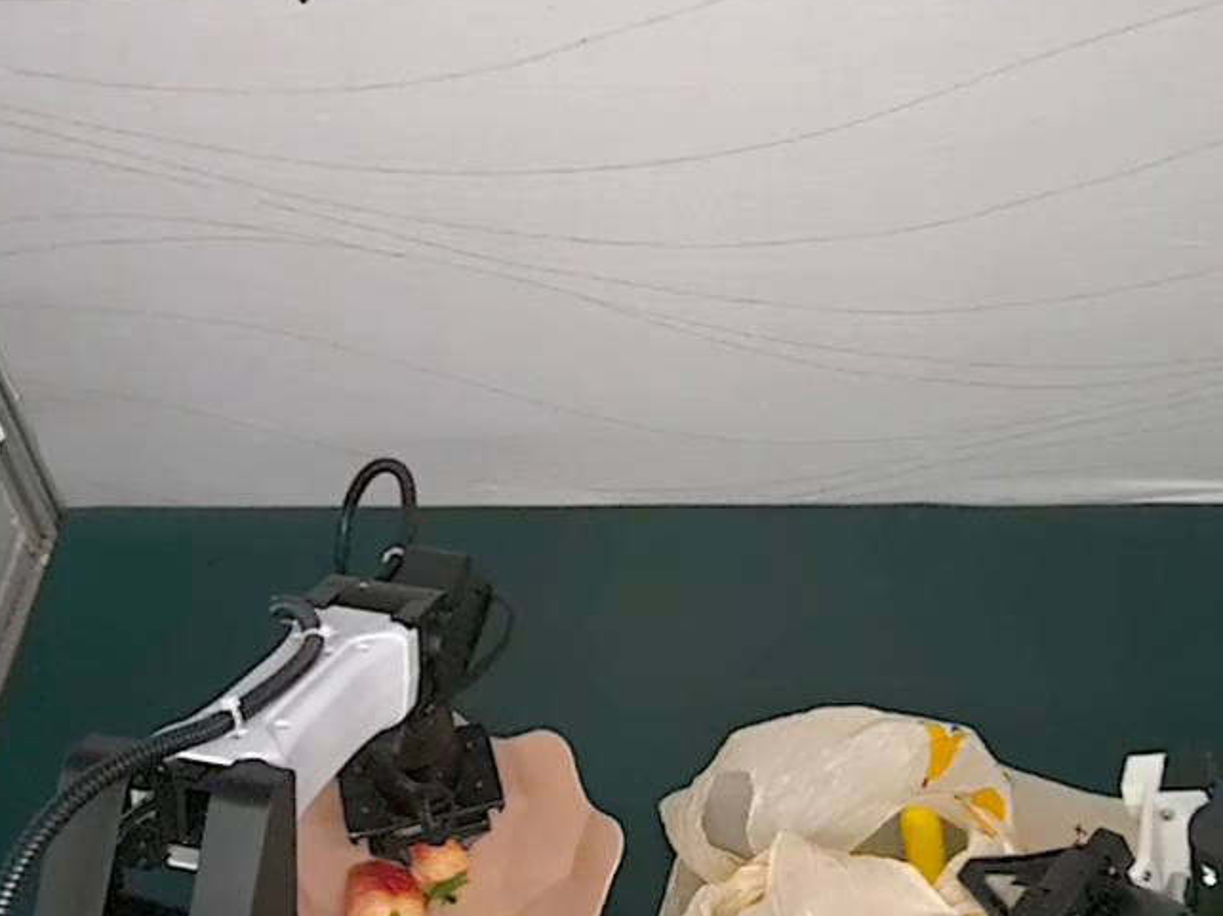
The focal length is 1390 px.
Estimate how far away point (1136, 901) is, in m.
0.699
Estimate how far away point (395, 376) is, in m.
1.168
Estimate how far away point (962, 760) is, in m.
0.895
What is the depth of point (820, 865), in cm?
77.8
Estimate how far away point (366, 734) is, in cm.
70.8
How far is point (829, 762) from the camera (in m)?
0.927
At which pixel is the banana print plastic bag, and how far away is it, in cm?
(823, 915), 76.4 cm
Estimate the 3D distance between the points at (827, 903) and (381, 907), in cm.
33.2
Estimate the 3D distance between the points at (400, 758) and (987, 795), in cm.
35.2
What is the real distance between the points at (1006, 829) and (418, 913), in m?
0.405
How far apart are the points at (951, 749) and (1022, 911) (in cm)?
21.6
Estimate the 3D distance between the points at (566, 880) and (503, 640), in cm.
19.0
